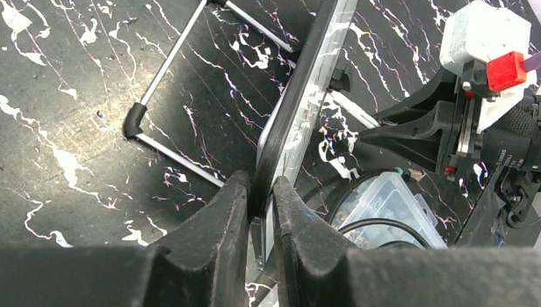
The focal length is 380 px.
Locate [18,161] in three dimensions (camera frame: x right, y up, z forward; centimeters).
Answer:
(-17.1, -0.5, 25.3)

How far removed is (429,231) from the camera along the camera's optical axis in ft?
1.25

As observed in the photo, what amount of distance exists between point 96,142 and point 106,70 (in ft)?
0.18

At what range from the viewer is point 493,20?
0.23 m

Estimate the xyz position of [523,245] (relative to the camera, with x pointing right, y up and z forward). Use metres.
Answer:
(0.360, -0.131, 0.545)

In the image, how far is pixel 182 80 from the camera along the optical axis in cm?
31.7

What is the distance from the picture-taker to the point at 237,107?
1.117 feet

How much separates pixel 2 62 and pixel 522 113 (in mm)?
370

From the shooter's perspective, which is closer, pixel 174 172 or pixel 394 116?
pixel 174 172

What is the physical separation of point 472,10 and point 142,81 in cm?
24.0

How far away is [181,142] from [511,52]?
0.772ft

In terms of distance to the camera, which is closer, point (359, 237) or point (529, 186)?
point (359, 237)

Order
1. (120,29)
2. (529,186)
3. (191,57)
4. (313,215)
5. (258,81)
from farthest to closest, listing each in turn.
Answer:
(529,186)
(258,81)
(191,57)
(120,29)
(313,215)

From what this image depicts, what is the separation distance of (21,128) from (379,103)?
34.6cm

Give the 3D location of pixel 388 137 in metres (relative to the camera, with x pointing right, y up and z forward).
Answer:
(0.108, 0.015, 0.348)

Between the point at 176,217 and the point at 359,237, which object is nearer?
the point at 176,217

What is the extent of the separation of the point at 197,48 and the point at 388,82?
23.4 centimetres

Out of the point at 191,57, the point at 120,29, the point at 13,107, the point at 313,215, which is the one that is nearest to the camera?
the point at 313,215

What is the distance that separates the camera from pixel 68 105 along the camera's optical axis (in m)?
0.27

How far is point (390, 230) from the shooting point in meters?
0.34

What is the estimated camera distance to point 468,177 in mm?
500

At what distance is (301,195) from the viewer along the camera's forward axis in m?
0.36

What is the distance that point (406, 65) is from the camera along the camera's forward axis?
0.46 metres
